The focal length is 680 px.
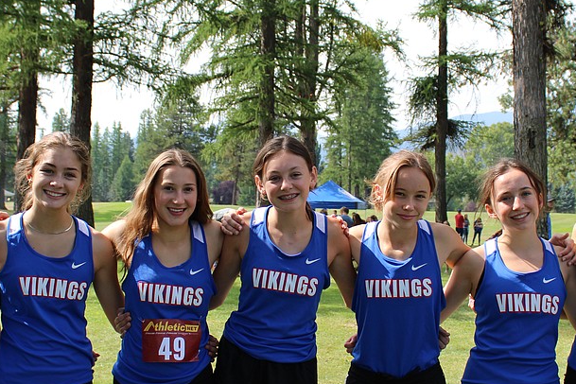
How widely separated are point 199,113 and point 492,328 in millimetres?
16114

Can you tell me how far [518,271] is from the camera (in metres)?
2.95

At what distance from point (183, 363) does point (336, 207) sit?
25.7 meters

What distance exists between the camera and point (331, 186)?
28.3 meters

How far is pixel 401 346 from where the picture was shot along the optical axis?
9.46 ft

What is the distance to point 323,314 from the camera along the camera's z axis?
11.0 meters

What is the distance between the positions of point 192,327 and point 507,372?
1343mm

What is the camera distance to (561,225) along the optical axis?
4472cm

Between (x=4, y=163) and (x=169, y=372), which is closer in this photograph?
(x=169, y=372)

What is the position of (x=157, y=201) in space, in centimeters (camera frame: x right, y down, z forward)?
(-57, 4, 296)

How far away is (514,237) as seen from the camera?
3.09 meters

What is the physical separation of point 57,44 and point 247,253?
1101 cm

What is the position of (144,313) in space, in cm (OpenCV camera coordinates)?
(-60, 51, 284)

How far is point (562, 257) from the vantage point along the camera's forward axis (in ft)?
10.0

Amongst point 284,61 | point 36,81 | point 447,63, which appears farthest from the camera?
point 447,63

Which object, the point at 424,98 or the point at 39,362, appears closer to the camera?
the point at 39,362

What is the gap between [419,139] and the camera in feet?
79.3

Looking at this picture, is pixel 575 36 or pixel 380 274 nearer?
pixel 380 274

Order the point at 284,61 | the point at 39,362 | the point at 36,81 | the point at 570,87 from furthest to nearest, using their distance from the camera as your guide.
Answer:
the point at 570,87, the point at 284,61, the point at 36,81, the point at 39,362

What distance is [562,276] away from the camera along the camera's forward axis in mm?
3023

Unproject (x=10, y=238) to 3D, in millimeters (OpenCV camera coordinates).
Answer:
(-1154, 196, 2847)

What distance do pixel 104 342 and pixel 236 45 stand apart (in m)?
11.6

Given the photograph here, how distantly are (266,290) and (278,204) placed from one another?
0.39 m
